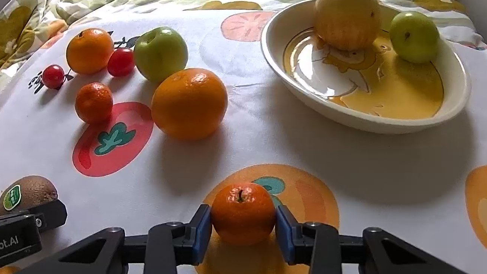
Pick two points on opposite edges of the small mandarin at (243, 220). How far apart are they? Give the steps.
True span ≈ 3.2 cm
Endpoints: (243, 182), (243, 246)
Span in the image = 246 − 182 = 64 px
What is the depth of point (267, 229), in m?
0.130
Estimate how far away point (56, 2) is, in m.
0.866
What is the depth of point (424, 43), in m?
0.209
